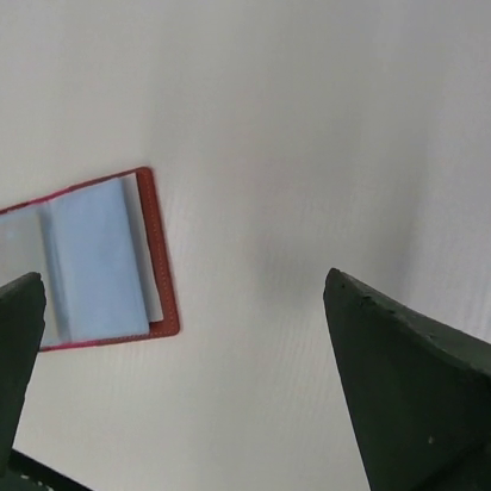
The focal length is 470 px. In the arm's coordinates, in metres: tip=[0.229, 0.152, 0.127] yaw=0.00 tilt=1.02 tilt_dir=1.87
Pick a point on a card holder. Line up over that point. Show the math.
Card holder: pixel (91, 235)
Where the gripper would land: (281, 270)
Gap right in the picture ≈ -0.120 m
Gap up in the picture ≈ 0.020 m
Picture right, in the arm's axes = (cos(yaw), sin(yaw)) = (cos(0.00), sin(0.00)) = (1.000, 0.000)
Picture up, in the arm's axes = (-sin(yaw), cos(yaw)) = (0.000, 1.000)
Move = gap right · picture right + gap up · picture up = -0.120 · (1.000, 0.000) + 0.020 · (0.000, 1.000) = (-0.120, 0.020) m
New position = tip + move = (0.229, 0.152) + (-0.120, 0.020) = (0.109, 0.172) m
Distance to move = √((-0.120)² + 0.020²) = 0.122 m
Lined up to begin with (within 0.02 m)? 0.122 ≥ 0.02, so no
